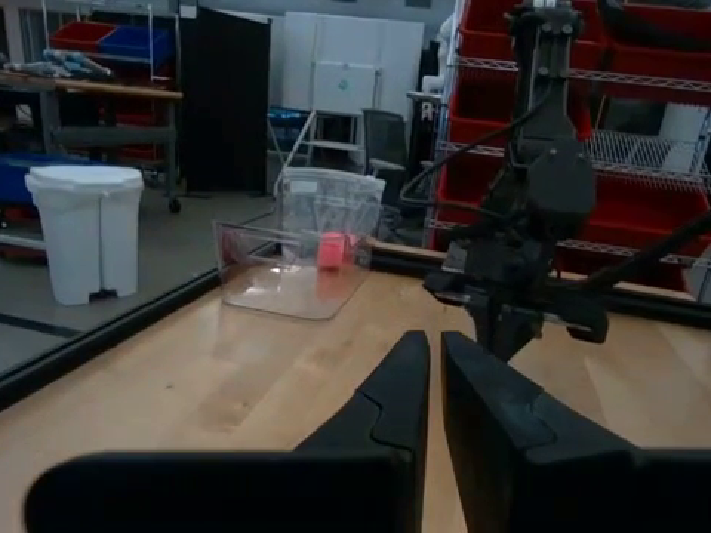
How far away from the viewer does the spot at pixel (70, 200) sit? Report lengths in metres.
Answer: roughly 2.178 metres
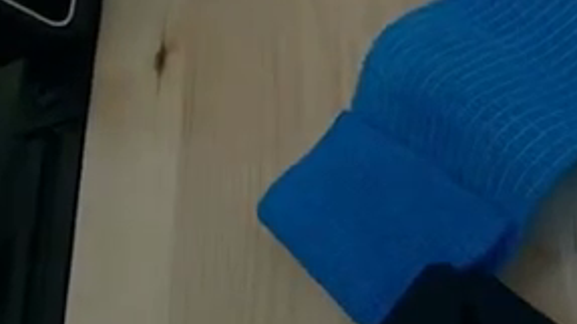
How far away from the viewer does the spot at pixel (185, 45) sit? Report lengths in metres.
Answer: roughly 0.177 metres
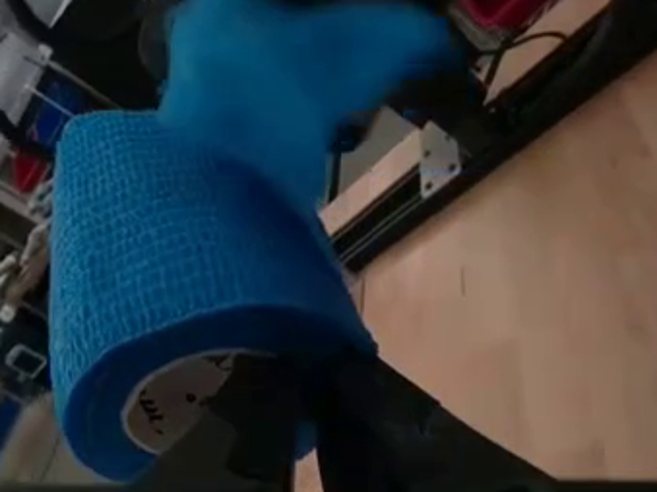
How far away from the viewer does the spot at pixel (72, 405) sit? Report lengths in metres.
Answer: roughly 0.090 metres
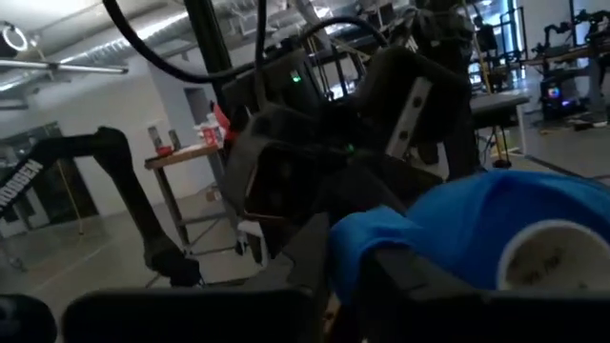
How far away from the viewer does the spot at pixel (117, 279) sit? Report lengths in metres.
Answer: roughly 2.798 metres
